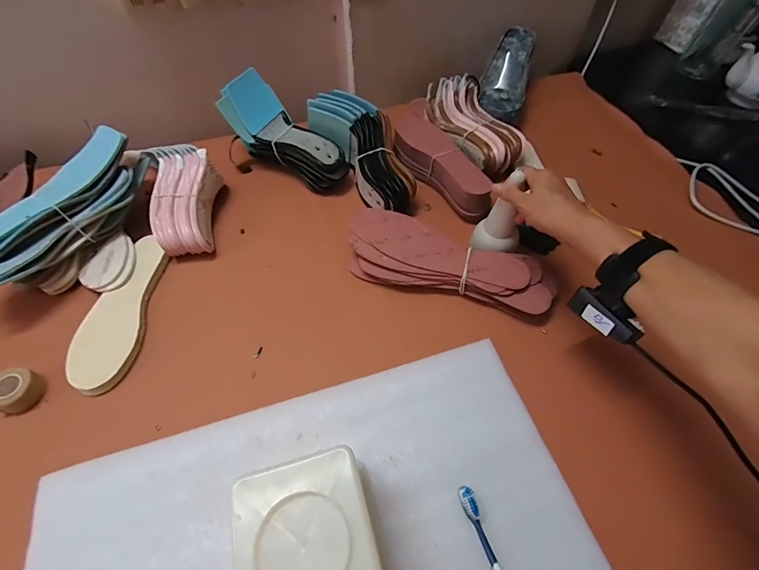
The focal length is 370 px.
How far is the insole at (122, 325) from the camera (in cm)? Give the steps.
Edge pixels: (163, 250), (76, 390)
True size ≈ 22.5 cm
Apparent size = √((163 − 76)² + (390 − 250)²) = 165 px
Distance = focal length × true size ÷ apparent size = 370 × 22.5 ÷ 165 = 50.5 cm
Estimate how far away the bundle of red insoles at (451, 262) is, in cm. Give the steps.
Edge pixels: (350, 241), (554, 284)
True size ≈ 30.4 cm
Apparent size = √((554 − 350)² + (284 − 241)²) = 208 px
Distance = focal length × true size ÷ apparent size = 370 × 30.4 ÷ 208 = 54.1 cm
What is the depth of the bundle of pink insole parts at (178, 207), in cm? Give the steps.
Edge pixels: (183, 144), (183, 255)
True size ≈ 17.6 cm
Apparent size = 255 − 144 = 111 px
Distance = focal length × true size ÷ apparent size = 370 × 17.6 ÷ 111 = 58.7 cm
